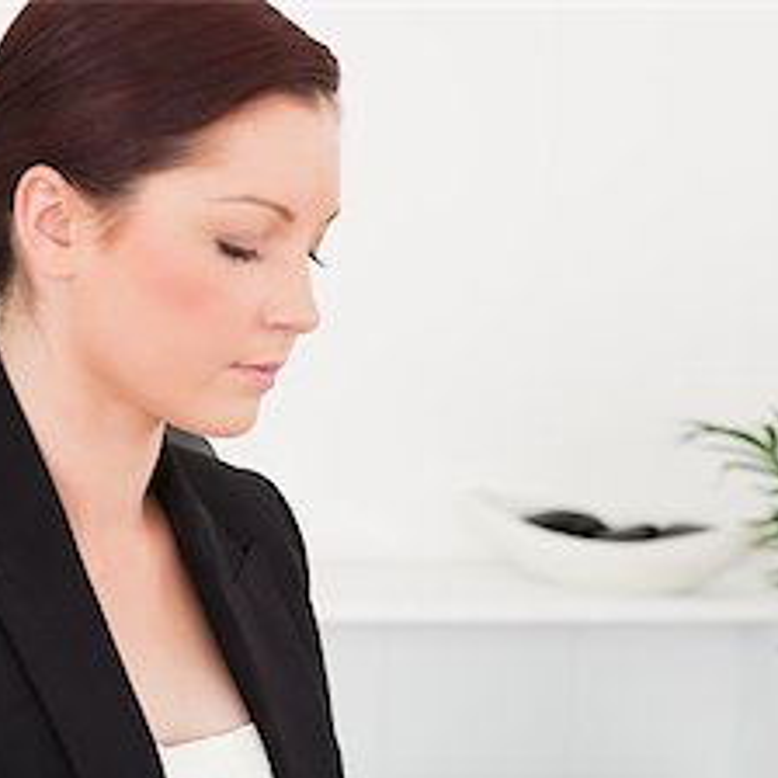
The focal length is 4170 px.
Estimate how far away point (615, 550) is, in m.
3.32
